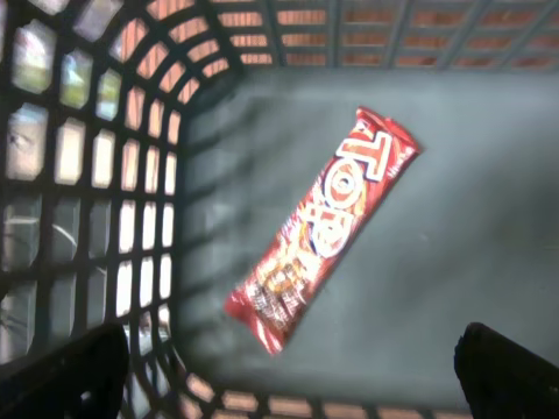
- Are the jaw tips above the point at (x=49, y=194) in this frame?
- no
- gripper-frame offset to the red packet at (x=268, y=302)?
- 1.5 cm to the left, then 10.0 cm down, then 13.7 cm forward
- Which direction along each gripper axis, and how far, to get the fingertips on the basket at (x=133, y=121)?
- 8.8 cm to the left, then 2.3 cm up, then 14.2 cm forward
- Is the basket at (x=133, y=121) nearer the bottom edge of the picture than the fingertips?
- no
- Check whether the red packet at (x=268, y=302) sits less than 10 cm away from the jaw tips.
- no
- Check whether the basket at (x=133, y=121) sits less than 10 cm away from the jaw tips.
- no
